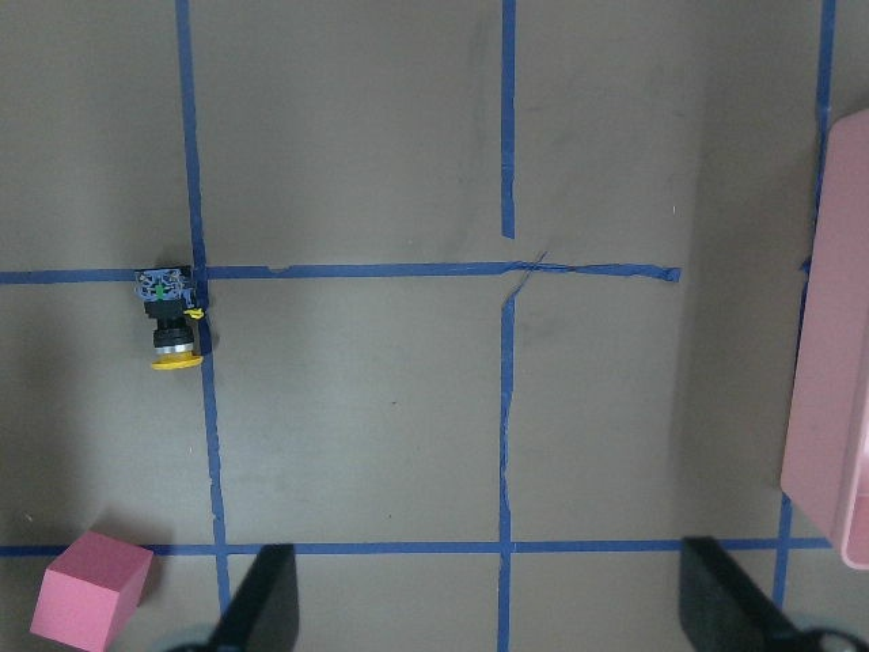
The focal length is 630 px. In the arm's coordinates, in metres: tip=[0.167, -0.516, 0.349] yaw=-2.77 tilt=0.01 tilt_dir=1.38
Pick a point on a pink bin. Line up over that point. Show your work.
Pink bin: at (824, 476)
Going straight down, the gripper lands at: (457, 353)
Gap right in the image ≈ 0.259 m
Gap up in the image ≈ -0.086 m
Image right, in the arm's axes = (cos(yaw), sin(yaw)) = (cos(-2.77), sin(-2.77)) = (-0.932, -0.363)
Image up, in the arm's axes = (-sin(yaw), cos(yaw)) = (0.363, -0.932)
Move = gap right × image right + gap up × image up = 0.259 × (-0.932, -0.363) + (-0.086) × (0.363, -0.932) = (-0.273, -0.014) m
Goal = tip + move = (0.167, -0.516) + (-0.273, -0.014) = (-0.106, -0.530) m
Distance to move = √((-0.273)² + (-0.014)²) = 0.273 m
Lined up before the move (within 0.02 m)? 0.273 ≥ 0.02, so no
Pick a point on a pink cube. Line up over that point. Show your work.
Pink cube: at (91, 584)
Going straight down, the gripper lands at: (457, 353)
Gap right in the image ≈ -0.280 m
Gap up in the image ≈ -0.163 m
Image right, in the arm's axes = (cos(yaw), sin(yaw)) = (cos(-2.77), sin(-2.77)) = (-0.932, -0.363)
Image up, in the arm's axes = (-sin(yaw), cos(yaw)) = (0.363, -0.932)
Move = gap right × image right + gap up × image up = -0.280 × (-0.932, -0.363) + (-0.163) × (0.363, -0.932) = (0.202, 0.254) m
Goal = tip + move = (0.167, -0.516) + (0.202, 0.254) = (0.369, -0.262) m
Distance to move = √(0.202² + 0.254²) = 0.325 m
Lined up before the move (within 0.02 m)? 0.325 ≥ 0.02, so no
